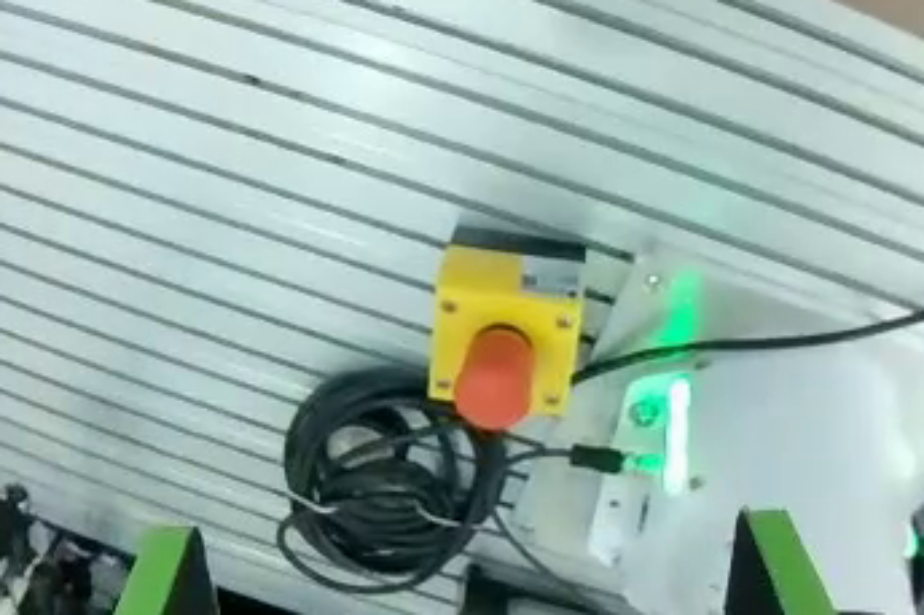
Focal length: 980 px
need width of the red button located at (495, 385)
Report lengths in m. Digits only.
0.035
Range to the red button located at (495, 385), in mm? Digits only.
454
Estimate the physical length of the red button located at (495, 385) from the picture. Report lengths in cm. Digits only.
5.0
